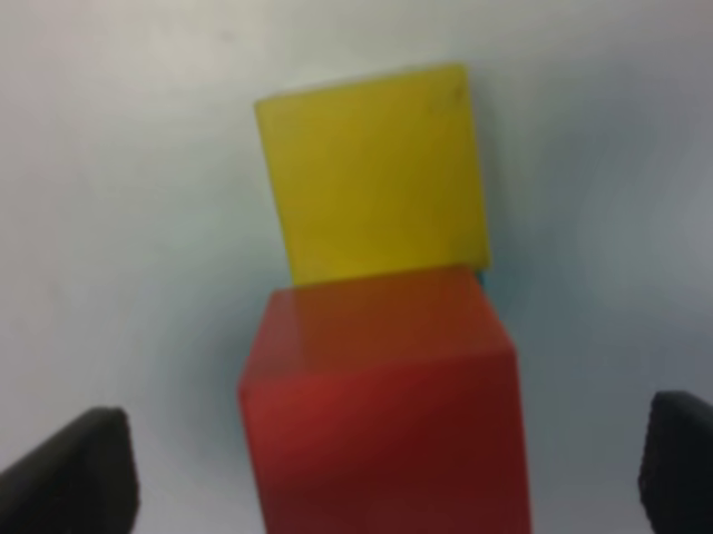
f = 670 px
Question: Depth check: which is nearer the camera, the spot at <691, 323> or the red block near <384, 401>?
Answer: The red block near <384, 401> is nearer the lens.

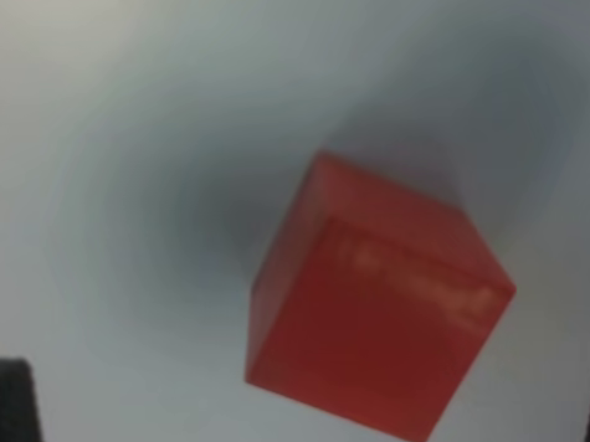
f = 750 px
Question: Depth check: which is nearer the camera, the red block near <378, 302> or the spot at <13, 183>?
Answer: The red block near <378, 302> is nearer the lens.

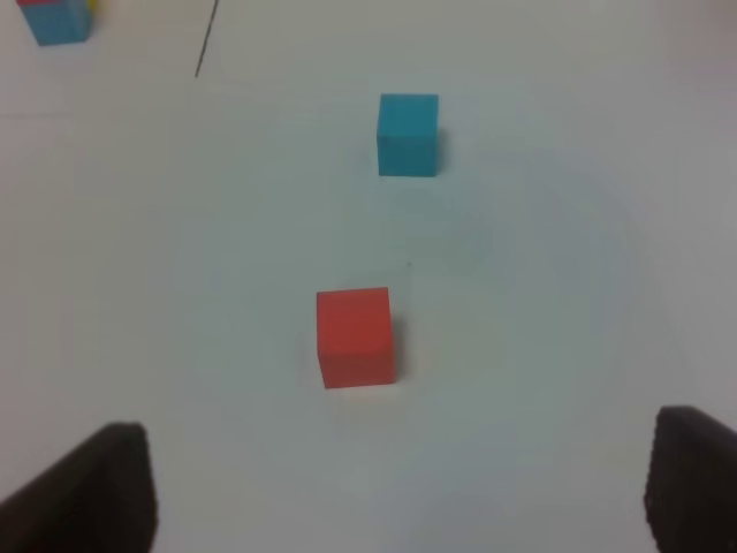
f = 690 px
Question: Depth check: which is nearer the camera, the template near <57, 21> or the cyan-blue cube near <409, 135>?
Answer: The cyan-blue cube is nearer the lens.

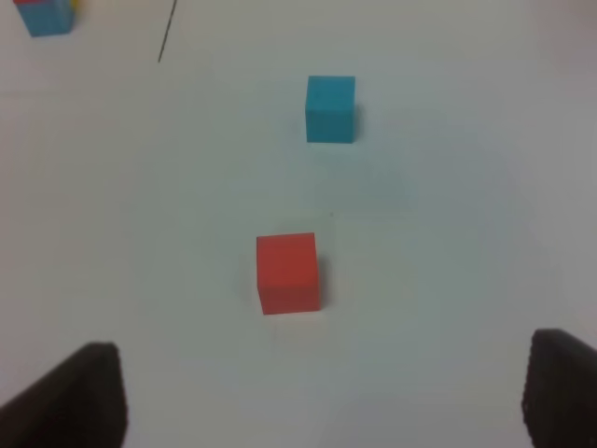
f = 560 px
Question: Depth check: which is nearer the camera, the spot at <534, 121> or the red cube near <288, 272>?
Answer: The red cube near <288, 272> is nearer the lens.

